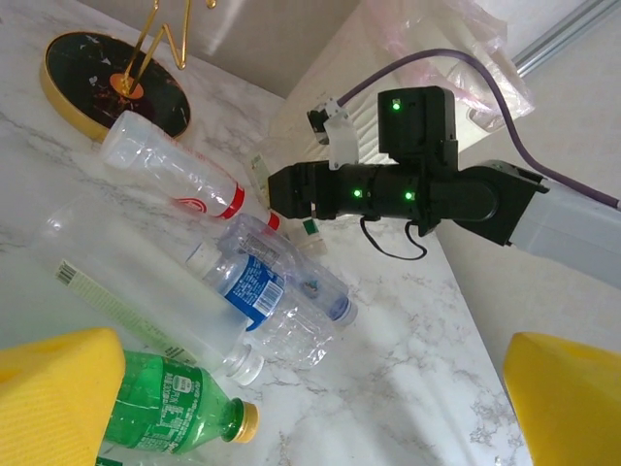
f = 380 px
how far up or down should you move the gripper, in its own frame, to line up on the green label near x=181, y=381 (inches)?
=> down 5.8 inches
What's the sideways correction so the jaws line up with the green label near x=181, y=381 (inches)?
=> left 3.6 inches
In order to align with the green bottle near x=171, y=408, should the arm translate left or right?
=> left
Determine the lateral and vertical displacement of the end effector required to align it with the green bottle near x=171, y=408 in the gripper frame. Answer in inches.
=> left 3.7 inches / down 6.0 inches
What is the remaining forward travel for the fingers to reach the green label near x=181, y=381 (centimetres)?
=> 10.8 centimetres
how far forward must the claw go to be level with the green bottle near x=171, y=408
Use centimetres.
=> 9.0 centimetres
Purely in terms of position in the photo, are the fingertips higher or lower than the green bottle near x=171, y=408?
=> higher
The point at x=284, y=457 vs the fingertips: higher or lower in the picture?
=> lower
